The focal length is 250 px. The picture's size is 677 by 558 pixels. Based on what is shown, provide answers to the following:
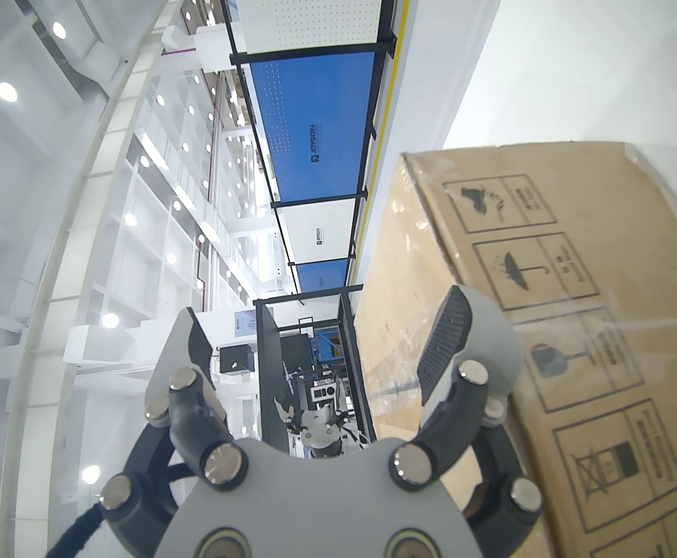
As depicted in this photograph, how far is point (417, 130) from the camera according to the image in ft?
5.510

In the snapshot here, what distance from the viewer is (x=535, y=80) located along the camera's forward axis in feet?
0.667

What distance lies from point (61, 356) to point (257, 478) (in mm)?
3874

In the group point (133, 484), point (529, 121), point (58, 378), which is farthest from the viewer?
point (58, 378)

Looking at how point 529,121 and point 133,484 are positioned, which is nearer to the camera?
point 133,484

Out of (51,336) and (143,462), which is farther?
(51,336)

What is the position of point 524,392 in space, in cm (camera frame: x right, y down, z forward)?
(7.6, 4.0, 9.7)

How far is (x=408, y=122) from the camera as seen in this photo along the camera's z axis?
1787 mm

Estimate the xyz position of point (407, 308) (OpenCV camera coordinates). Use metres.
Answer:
(0.054, 0.015, 0.176)

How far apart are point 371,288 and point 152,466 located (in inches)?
8.98

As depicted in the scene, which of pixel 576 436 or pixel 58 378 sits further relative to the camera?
pixel 58 378

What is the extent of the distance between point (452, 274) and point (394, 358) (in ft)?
0.397

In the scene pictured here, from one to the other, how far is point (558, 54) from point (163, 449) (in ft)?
1.145

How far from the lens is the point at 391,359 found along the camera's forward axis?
0.233m

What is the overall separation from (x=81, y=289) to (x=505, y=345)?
13.057 feet

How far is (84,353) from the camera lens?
8.593 feet

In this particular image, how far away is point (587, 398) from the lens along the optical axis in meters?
0.095

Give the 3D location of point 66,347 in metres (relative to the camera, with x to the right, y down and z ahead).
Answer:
(-2.794, 0.618, 2.659)

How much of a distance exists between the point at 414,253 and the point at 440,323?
0.069m

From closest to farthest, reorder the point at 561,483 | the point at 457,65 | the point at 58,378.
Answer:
1. the point at 561,483
2. the point at 457,65
3. the point at 58,378

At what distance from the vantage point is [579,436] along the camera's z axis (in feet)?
0.296

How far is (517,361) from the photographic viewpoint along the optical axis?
2.99 inches

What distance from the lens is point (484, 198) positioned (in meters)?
0.132
